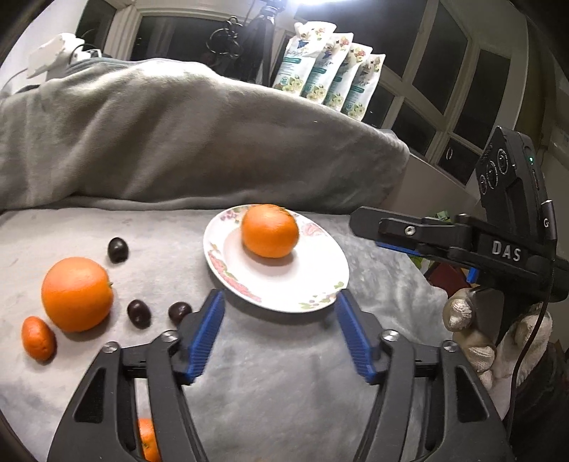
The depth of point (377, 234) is 12.0 centimetres.
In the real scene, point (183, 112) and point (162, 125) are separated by 3.3 centimetres, point to point.
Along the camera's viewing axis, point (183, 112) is 22.8 centimetres out.
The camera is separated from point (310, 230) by 32.1 centimetres.
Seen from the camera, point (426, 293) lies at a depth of 31.3 centimetres.
